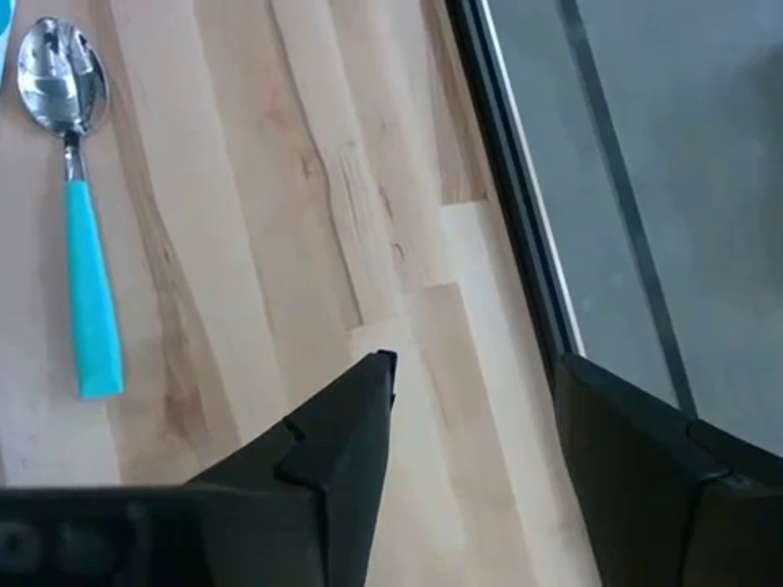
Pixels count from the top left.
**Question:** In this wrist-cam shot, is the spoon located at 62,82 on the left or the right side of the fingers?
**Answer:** Left

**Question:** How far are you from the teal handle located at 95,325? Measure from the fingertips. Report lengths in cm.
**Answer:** 23.3 cm

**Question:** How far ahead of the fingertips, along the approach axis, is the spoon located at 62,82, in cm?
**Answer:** 19.2 cm

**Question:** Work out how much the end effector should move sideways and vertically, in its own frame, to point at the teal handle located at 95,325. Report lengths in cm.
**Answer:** Left: 17.8 cm / down: 5.1 cm

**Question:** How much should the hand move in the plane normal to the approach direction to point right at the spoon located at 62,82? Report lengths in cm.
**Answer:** Left: 20.0 cm / up: 6.2 cm

